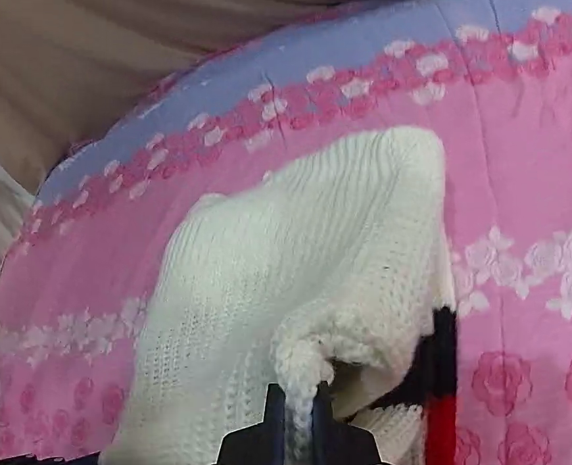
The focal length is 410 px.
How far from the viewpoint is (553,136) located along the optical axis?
26.6 centimetres

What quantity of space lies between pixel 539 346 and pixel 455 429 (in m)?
0.068

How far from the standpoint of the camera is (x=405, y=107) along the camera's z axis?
36.7 cm

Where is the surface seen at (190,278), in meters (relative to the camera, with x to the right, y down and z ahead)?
(-0.059, 0.028, 0.248)

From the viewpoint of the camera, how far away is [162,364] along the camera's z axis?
0.712 feet

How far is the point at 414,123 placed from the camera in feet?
1.143

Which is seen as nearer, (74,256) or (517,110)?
(517,110)

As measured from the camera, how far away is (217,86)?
60.1cm

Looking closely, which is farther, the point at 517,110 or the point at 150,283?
the point at 150,283

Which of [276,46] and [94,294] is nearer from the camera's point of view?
[94,294]

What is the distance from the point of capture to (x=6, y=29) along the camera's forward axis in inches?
22.44

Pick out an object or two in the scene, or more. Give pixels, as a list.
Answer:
- sweater (295, 264)

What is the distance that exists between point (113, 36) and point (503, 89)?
676mm

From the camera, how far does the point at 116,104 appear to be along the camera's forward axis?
81.2cm

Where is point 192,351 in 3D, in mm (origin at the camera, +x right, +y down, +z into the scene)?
(-51, 63, 208)

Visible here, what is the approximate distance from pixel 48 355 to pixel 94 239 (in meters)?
0.170

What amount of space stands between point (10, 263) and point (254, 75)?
1.962 feet

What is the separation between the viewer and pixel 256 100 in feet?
1.678
